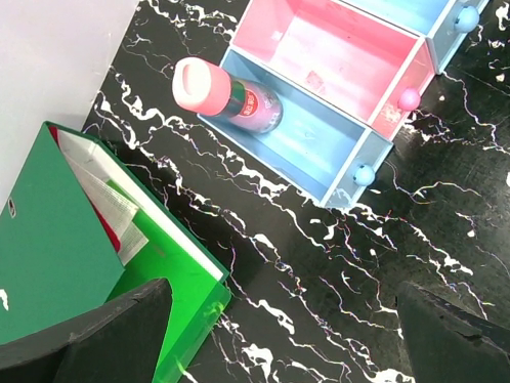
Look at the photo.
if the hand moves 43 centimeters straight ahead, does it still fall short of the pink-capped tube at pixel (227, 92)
no
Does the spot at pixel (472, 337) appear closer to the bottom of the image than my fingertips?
yes
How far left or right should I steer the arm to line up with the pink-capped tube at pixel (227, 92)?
52 millimeters left
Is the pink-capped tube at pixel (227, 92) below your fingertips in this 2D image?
no
